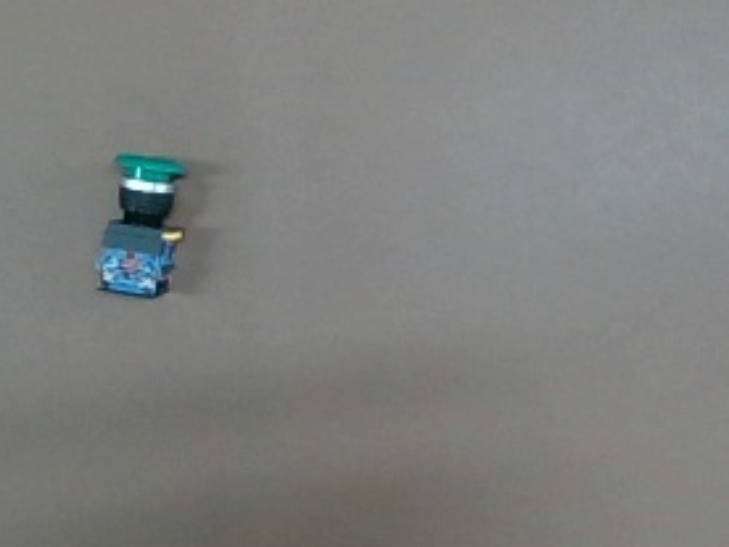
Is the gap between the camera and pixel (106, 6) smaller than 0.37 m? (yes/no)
No.
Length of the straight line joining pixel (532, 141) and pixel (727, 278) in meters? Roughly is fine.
0.14 m.
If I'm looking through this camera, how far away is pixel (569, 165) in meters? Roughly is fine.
0.60 m.
